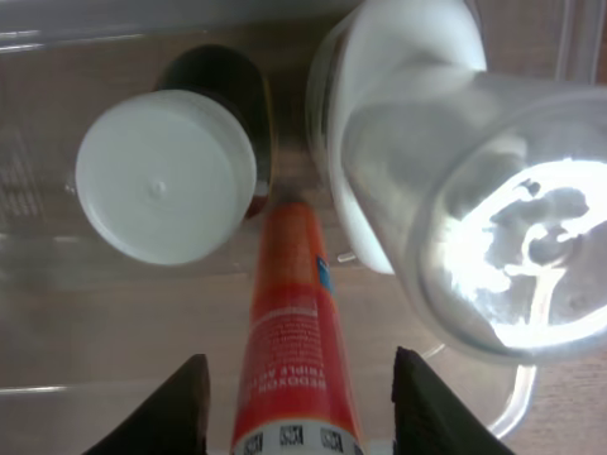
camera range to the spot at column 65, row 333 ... 214mm
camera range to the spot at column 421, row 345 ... 224mm
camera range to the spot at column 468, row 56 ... 78mm
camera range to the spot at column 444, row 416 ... 67mm
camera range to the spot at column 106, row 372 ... 224mm
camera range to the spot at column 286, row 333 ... 94mm
